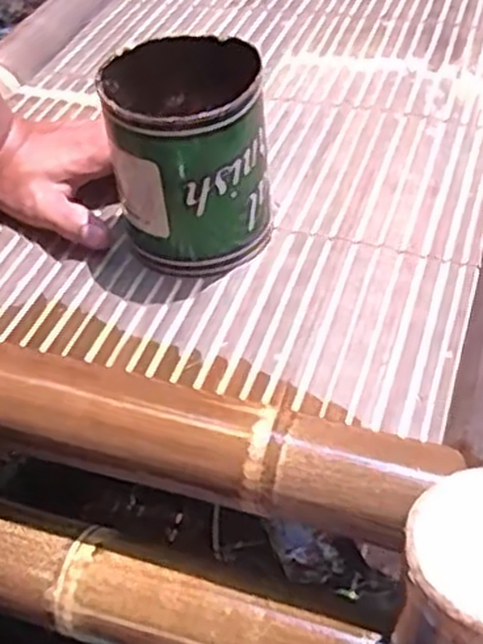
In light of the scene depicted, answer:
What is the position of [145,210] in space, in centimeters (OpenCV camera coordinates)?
(-6.0, -7.0, 50.2)

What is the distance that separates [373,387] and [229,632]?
15.4 centimetres

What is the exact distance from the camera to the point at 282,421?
42.4 cm

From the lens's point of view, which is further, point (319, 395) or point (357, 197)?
point (357, 197)

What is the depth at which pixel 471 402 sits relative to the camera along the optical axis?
0.433 m

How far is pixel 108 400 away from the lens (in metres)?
0.437

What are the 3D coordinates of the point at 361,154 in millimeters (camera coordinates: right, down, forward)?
(90, -126, 609)

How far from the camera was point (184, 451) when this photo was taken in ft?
1.386

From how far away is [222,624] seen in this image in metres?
0.447

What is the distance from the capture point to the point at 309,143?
0.625m

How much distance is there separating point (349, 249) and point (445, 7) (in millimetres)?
365

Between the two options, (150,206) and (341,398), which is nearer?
(341,398)

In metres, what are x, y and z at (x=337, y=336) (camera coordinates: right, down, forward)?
(0.057, 0.008, 0.486)

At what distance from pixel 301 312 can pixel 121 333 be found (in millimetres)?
111

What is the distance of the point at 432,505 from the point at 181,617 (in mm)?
174

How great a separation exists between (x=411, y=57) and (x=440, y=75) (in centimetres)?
3.5

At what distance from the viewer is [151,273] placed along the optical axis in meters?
0.531

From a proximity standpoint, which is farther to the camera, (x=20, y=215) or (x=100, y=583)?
(x=20, y=215)

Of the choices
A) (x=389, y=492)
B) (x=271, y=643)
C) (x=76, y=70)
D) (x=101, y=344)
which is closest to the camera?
(x=389, y=492)

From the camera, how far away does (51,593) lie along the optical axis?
469 mm

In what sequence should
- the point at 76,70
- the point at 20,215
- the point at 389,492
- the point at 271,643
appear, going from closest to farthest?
the point at 389,492 → the point at 271,643 → the point at 20,215 → the point at 76,70

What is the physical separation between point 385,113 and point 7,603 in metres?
0.449

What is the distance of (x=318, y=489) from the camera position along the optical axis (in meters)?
0.401
